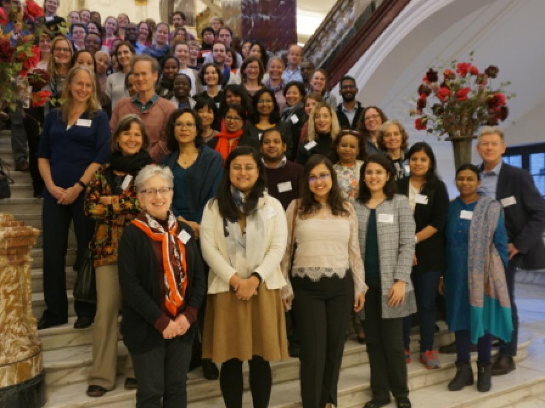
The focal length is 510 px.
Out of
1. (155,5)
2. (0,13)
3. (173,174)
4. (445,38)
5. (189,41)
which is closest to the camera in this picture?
(0,13)

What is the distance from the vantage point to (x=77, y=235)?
10.4 ft

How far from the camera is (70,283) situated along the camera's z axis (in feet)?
12.7

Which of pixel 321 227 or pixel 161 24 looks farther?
pixel 161 24

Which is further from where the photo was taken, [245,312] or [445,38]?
[445,38]

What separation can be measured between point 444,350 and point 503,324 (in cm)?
77

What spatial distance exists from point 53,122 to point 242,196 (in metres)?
1.41

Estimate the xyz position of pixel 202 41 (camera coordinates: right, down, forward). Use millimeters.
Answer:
(-988, -2299, 7242)

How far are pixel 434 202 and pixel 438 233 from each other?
23cm

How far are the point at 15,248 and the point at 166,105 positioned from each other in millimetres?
1589

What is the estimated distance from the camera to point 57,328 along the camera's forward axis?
3195mm

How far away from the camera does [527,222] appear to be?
3.69 m

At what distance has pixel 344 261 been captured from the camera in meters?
2.88

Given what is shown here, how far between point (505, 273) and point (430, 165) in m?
0.89

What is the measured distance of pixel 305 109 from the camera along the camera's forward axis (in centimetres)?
464

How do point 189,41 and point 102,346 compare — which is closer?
point 102,346

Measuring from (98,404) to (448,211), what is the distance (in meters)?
2.57

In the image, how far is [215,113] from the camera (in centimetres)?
409

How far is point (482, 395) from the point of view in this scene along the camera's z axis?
349cm

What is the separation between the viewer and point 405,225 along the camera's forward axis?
3129 mm

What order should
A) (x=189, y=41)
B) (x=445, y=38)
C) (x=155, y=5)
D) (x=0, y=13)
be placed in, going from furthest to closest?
(x=155, y=5)
(x=445, y=38)
(x=189, y=41)
(x=0, y=13)

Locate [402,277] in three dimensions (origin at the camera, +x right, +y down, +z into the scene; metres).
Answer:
(0.78, 0.44, 3.07)

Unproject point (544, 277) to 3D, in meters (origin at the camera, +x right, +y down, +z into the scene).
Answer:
(4.71, 1.27, 8.87)
